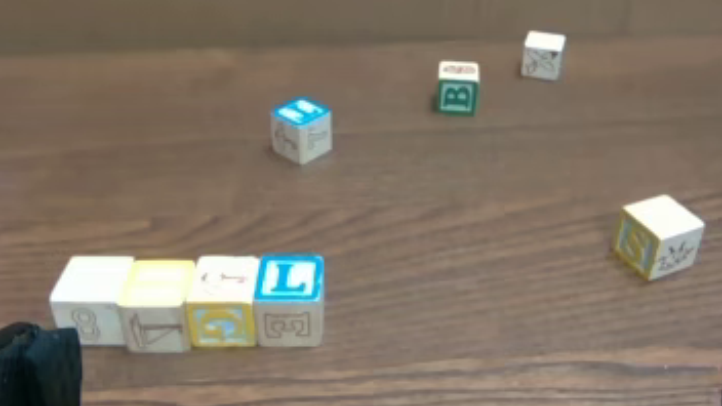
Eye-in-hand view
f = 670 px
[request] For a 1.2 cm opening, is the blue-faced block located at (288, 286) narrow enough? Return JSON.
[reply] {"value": false}
